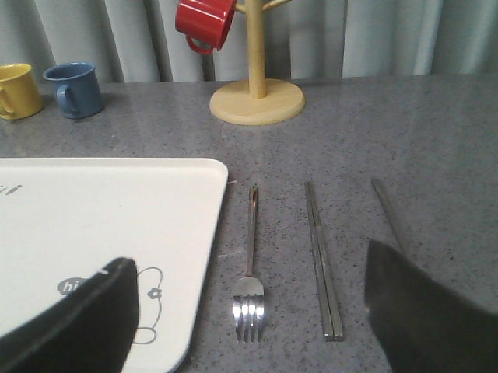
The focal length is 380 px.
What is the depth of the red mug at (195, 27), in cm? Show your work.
Physical size: about 7.4 cm
Edges: (176, 27), (229, 27)
Size in pixels = 229 - 176 = 53 px
Depth = focal length * physical size / size in pixels = 380 * 7.4 / 53 = 53.1 cm
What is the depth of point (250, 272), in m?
0.33
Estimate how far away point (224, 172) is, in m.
0.44
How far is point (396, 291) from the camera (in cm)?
9.7
